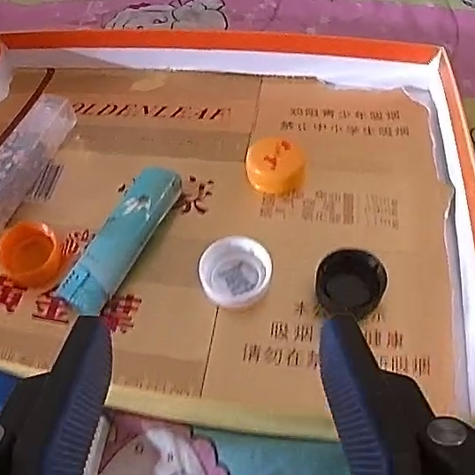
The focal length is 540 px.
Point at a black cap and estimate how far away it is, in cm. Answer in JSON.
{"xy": [350, 280], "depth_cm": 22.4}
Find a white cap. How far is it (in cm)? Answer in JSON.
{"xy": [234, 269], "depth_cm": 23.4}
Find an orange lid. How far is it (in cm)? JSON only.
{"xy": [275, 163], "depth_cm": 26.4}
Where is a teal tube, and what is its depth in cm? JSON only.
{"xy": [122, 238], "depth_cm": 24.1}
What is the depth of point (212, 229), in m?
0.255
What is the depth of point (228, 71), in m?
0.345
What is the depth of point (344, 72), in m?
0.328
